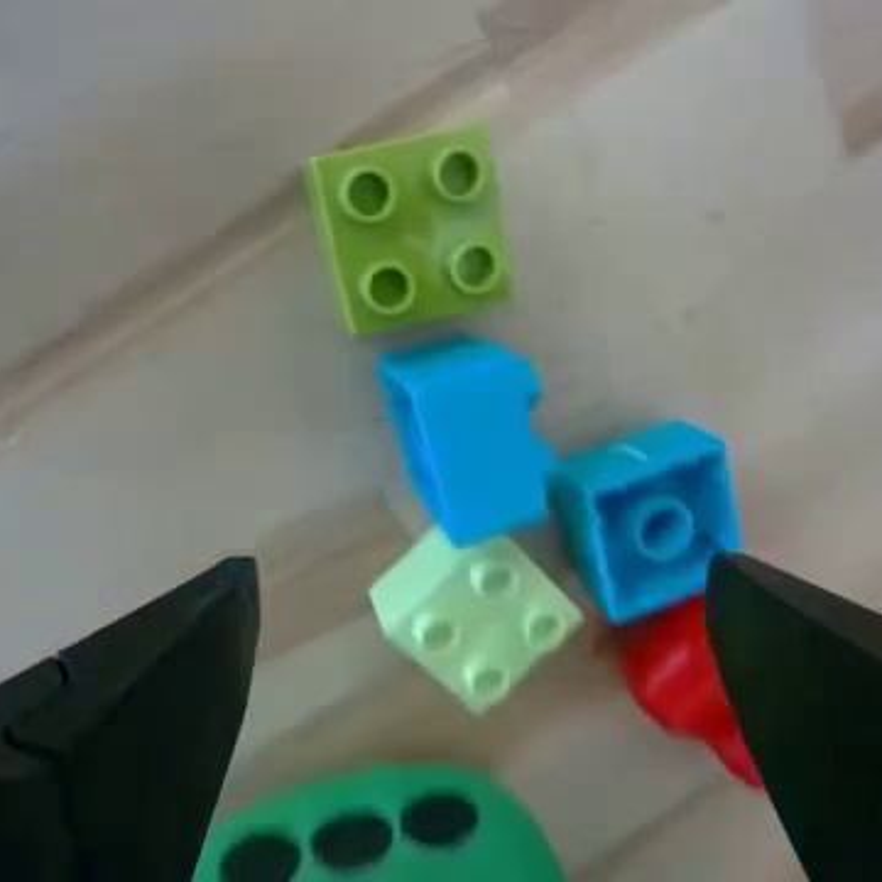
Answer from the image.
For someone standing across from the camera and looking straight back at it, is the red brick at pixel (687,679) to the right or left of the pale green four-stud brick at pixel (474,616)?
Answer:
left
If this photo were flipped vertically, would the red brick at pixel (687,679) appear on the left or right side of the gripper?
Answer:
right
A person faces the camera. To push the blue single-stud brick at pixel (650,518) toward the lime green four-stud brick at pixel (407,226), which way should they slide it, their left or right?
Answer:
right
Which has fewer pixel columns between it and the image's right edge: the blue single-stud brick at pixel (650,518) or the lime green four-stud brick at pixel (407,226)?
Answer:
the blue single-stud brick
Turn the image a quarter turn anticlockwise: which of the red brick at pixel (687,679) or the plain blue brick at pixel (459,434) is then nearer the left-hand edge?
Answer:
the plain blue brick
